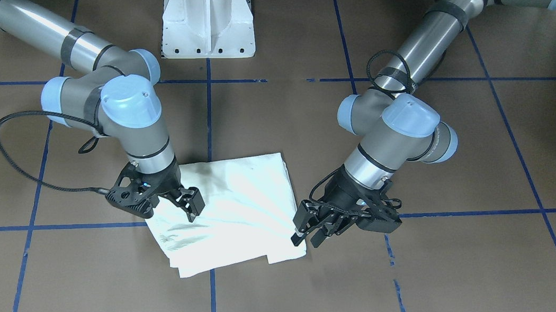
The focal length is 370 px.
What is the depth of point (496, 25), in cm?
113.3
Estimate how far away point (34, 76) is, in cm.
97.4
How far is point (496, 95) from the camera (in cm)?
101.9
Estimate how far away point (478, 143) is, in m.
0.961
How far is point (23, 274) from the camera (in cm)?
76.9
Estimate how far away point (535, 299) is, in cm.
79.0
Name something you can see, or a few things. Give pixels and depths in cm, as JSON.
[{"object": "white cotton t-shirt", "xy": [250, 203], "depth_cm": 82.3}]
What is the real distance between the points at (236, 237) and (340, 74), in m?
0.559
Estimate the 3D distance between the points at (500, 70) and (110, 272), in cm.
119.2
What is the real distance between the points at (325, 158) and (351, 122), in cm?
19.3
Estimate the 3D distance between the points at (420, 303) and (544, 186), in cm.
47.3
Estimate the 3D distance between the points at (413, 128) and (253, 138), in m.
0.444
